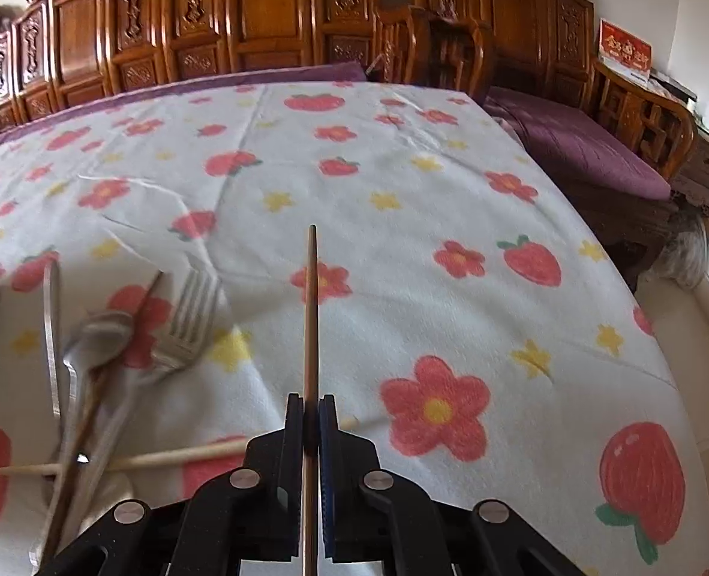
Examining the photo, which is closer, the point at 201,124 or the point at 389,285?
the point at 389,285

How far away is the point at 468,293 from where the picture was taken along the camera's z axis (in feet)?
0.719

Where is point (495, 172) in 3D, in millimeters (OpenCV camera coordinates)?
(143, -116, 339)

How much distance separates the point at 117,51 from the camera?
878mm

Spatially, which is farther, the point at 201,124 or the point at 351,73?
the point at 351,73

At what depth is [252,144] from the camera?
346mm

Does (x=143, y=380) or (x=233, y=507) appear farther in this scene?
(x=143, y=380)

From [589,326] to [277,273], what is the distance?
0.677 ft

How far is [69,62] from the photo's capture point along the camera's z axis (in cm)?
85.0

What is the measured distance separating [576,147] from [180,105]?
30.66 inches

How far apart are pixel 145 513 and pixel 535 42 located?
4.767 ft

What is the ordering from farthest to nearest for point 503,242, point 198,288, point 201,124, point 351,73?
1. point 351,73
2. point 201,124
3. point 503,242
4. point 198,288

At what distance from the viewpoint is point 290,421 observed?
4.00 inches

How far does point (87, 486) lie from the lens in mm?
113

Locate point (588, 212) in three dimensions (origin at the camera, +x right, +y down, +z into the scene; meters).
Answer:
(0.546, -0.183, 0.723)

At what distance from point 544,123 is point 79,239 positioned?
0.925 metres

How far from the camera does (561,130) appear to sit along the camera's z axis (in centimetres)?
73.1

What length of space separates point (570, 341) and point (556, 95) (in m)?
1.277

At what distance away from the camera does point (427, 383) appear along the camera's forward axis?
17.5 cm

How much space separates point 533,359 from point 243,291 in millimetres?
171

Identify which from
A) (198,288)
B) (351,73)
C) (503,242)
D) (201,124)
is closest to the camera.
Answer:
(198,288)

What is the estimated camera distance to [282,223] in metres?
0.254

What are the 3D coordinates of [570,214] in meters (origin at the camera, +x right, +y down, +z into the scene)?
(0.206, -0.072, 0.303)
